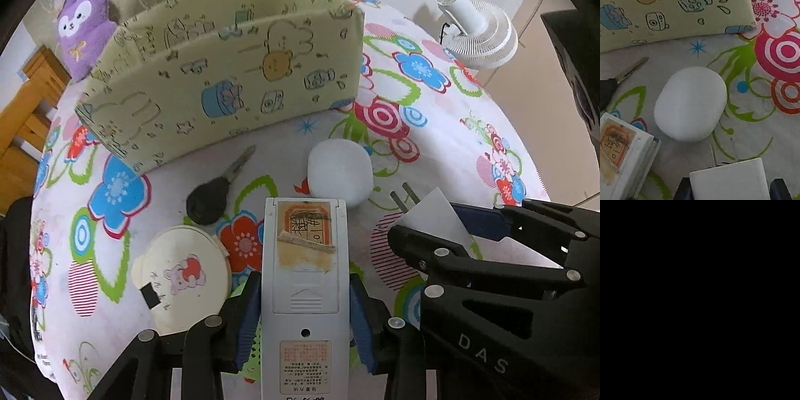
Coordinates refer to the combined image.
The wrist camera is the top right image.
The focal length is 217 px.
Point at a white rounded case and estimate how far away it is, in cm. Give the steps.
Position in the image: (691, 103)
Endpoints: (673, 138), (708, 69)
Apparent size = √((708 - 673)² + (138 - 69)²) = 77 px
Actual size ≈ 5.4 cm
Distance from the camera = focal length · actual size / apparent size = 217 · 5.4 / 77 = 15.2 cm
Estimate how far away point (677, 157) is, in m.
0.15
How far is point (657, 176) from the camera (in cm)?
15.0
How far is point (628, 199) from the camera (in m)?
0.11
